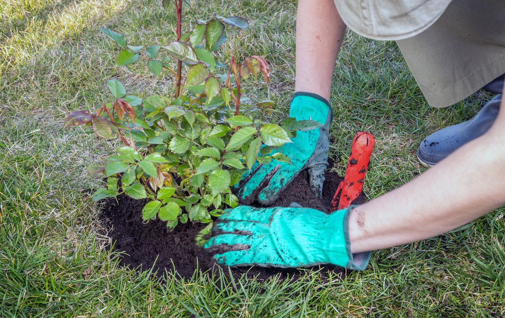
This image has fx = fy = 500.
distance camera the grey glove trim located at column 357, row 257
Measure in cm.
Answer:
69.3
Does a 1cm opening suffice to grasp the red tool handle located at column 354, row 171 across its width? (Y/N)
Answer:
N
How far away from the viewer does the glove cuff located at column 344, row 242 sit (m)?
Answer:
0.670
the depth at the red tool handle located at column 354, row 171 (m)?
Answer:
0.779
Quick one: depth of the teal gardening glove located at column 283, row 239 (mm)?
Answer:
711
